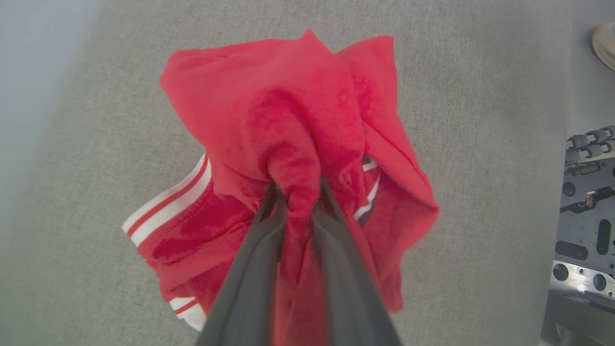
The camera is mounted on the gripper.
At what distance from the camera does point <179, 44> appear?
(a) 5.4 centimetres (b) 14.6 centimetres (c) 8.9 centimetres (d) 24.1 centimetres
d
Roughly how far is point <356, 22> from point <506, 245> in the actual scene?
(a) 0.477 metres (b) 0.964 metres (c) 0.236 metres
c
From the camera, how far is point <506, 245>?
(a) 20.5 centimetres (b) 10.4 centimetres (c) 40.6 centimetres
a
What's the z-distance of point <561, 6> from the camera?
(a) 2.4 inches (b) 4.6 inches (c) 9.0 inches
c
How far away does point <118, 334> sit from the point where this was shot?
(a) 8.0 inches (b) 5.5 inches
a
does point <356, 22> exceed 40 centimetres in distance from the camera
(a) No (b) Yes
a
